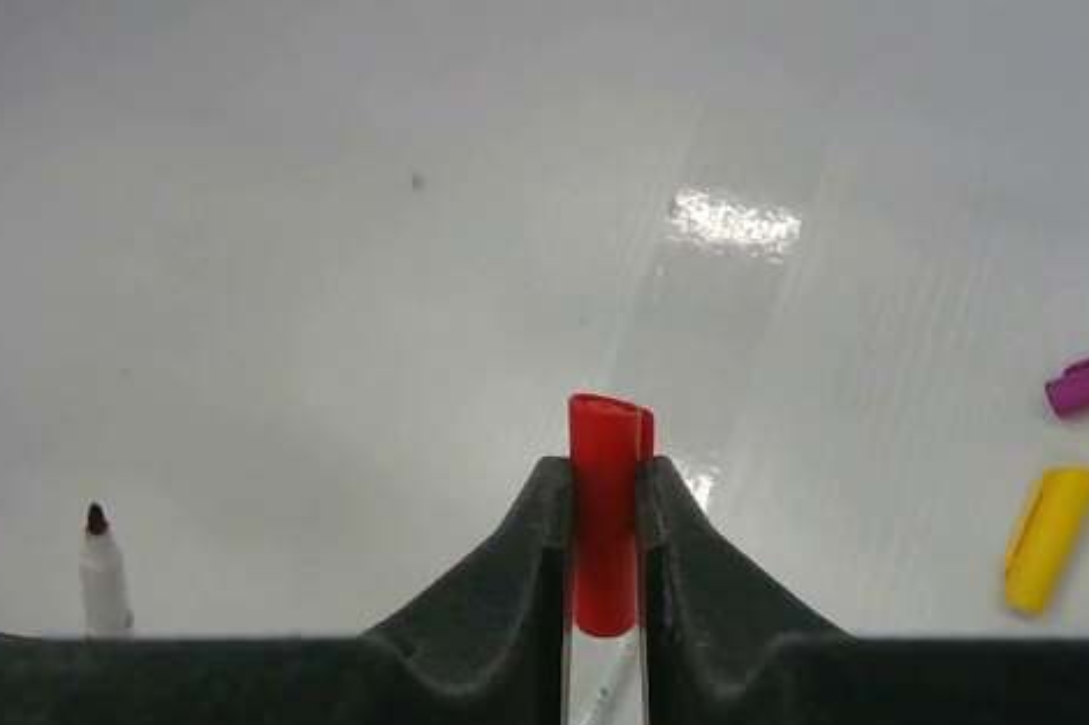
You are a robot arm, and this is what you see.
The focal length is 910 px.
Which is nearer to us in this shot, the yellow cap at x=1064, y=496 or the red cap at x=610, y=427?
Answer:
The red cap is closest.
Estimate the physical length of the yellow cap at x=1064, y=496 from the picture. Roughly is fine.
Answer:
around 40 mm
